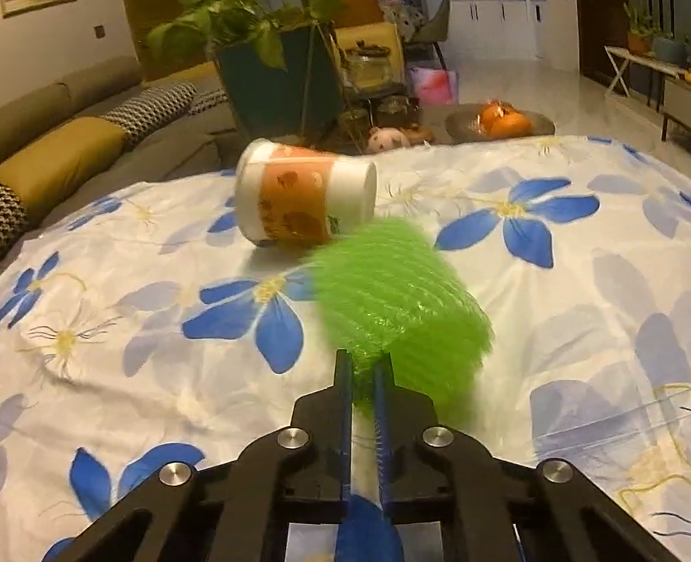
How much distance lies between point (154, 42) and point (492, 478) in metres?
0.589

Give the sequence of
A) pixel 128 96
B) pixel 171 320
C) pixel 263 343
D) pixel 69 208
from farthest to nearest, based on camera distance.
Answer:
pixel 128 96
pixel 69 208
pixel 171 320
pixel 263 343

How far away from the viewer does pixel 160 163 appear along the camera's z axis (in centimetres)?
123.9

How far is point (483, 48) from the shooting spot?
385.2 centimetres

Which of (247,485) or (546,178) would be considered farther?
(546,178)

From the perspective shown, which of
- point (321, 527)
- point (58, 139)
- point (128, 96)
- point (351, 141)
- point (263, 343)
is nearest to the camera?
point (321, 527)

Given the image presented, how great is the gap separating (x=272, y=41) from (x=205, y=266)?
0.949 feet

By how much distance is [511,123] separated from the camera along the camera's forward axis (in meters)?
0.634

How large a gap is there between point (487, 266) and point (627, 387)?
0.318 feet

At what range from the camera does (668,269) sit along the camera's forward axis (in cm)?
14.1

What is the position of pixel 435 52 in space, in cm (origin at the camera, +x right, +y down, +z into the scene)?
(86.7, -224.0, 323.2)

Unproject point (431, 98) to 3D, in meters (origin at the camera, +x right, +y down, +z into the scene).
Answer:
(0.456, -0.979, 1.878)

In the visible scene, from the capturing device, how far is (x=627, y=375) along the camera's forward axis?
112 millimetres

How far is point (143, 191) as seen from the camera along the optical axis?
0.422m

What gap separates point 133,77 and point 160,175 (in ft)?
4.321

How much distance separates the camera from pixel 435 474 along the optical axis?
0.073 meters

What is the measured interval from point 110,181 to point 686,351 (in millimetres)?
1515

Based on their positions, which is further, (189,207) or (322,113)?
(322,113)

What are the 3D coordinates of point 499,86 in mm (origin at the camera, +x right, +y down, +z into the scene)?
(1296, -1651, 2794)

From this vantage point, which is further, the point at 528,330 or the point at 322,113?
the point at 322,113

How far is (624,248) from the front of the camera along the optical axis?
16.0 centimetres

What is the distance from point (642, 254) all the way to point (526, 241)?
6.5 cm

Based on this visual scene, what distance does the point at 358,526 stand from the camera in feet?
0.389
